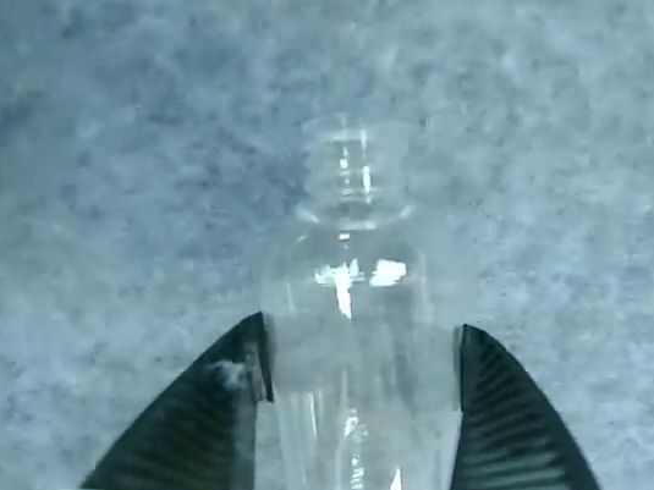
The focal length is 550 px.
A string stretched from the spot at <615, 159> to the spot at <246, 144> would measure 81 millimeters.
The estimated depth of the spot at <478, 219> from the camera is 125 millimeters.
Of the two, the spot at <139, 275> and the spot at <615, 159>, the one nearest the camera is the spot at <615, 159>.
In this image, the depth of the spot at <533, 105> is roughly 114 millimeters.
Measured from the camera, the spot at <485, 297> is 133 millimeters away.
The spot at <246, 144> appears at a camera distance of 123 millimeters.
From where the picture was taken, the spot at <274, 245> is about 129 millimeters away.
